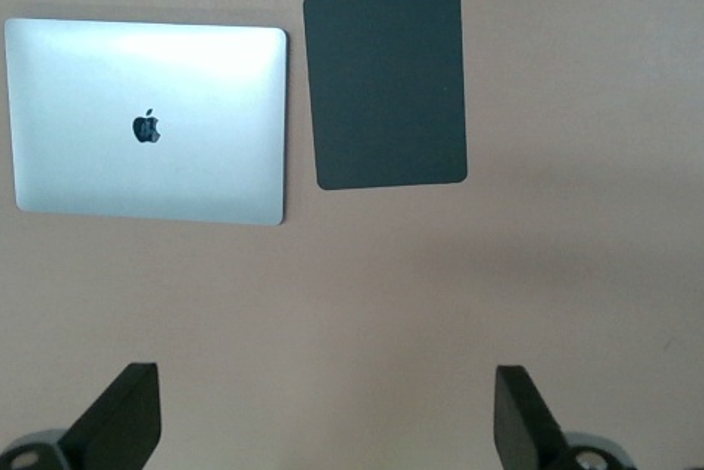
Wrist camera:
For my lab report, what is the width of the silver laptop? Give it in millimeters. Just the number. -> 209
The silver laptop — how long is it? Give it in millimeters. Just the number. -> 305
